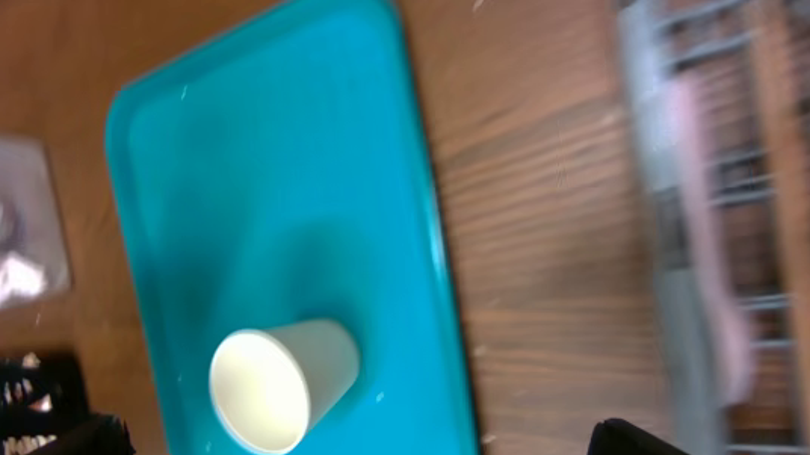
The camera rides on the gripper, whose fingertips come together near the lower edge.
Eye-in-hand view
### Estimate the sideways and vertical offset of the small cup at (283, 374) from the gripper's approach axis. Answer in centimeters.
left: 5 centimeters, down: 11 centimeters

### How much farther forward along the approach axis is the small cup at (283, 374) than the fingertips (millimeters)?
167 millimeters

